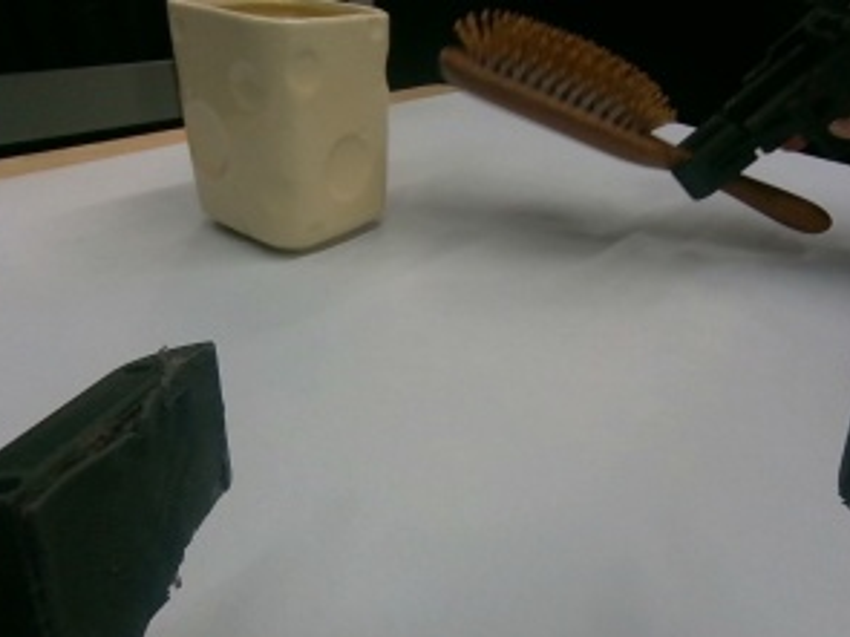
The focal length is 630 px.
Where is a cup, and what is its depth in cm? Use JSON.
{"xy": [278, 59], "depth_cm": 26.7}
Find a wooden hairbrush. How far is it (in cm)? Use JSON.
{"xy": [520, 64], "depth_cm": 31.9}
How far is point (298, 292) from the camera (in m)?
0.295
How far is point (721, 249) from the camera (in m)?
0.383
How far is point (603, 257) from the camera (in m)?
0.357
